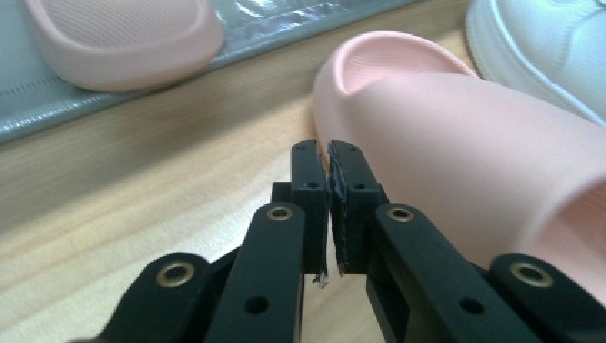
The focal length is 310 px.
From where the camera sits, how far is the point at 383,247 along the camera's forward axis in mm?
67

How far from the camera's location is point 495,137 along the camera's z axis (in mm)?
97

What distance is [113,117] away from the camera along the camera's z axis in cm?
15.9

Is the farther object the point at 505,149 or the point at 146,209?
the point at 146,209

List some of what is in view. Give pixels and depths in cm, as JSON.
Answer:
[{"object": "pink slipper", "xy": [456, 135], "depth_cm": 10.4}]

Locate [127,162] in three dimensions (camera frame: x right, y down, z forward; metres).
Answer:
(-0.084, -0.005, 0.148)

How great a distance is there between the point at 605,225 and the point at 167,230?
186 mm

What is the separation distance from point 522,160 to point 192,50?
147mm

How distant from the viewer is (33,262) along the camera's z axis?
12.1 cm

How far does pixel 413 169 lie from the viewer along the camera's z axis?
0.373ft

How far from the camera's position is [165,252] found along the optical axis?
0.131 m

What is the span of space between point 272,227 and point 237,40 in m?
0.164

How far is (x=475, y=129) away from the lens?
0.102m

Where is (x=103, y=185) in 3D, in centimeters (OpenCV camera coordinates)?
(-9.1, 0.6, 14.1)

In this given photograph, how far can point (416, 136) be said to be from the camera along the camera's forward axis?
11.4 cm

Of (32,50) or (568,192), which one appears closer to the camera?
(568,192)

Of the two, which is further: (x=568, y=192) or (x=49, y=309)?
(x=49, y=309)
